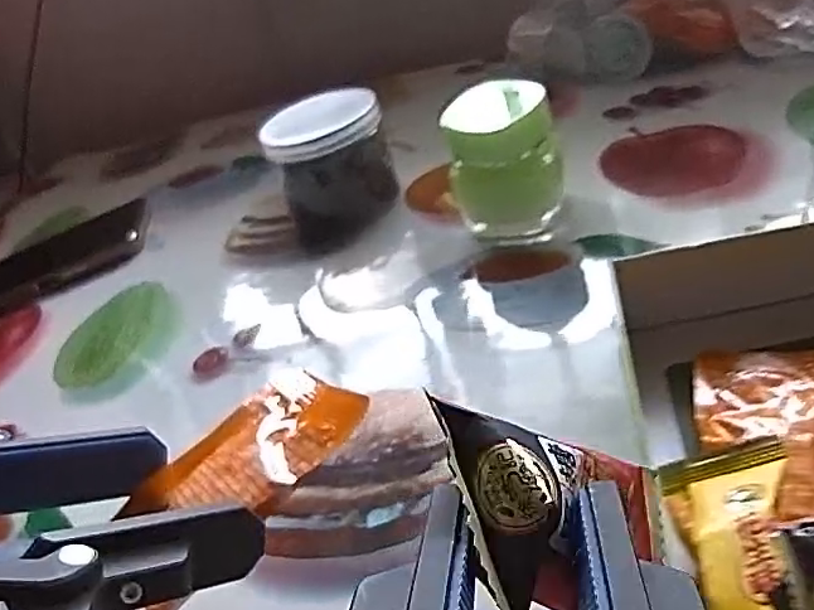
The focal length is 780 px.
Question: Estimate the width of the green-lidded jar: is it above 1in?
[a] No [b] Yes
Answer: [b]

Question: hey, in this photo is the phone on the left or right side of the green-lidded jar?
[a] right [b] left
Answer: [b]

